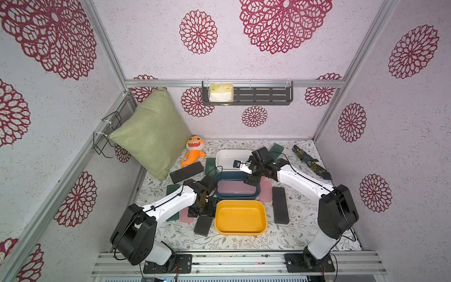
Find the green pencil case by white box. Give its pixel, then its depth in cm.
(210, 168), 106.4 cm
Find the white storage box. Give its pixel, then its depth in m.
(224, 157), 1.126 m
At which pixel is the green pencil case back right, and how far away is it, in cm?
(275, 150), 117.8 cm
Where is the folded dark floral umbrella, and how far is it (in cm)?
(302, 154), 110.5 cm
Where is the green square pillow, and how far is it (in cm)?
(153, 131), 59.3 cm
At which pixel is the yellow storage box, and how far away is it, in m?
(249, 216), 0.878 m
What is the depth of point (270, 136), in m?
1.28
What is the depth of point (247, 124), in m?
1.20
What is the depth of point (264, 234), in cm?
83.5
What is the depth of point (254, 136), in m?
1.27
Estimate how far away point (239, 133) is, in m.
1.25
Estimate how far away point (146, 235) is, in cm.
42.1
